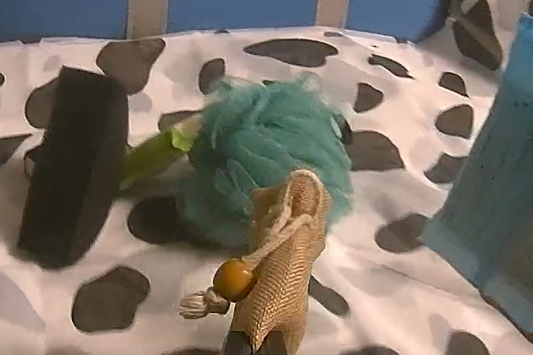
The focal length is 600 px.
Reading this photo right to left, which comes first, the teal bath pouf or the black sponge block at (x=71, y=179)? the teal bath pouf
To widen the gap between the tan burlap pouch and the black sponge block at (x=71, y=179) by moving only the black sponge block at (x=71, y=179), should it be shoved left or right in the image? left
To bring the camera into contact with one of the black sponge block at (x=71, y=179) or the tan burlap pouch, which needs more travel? the black sponge block
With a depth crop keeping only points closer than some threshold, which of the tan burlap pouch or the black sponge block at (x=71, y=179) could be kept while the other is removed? the tan burlap pouch
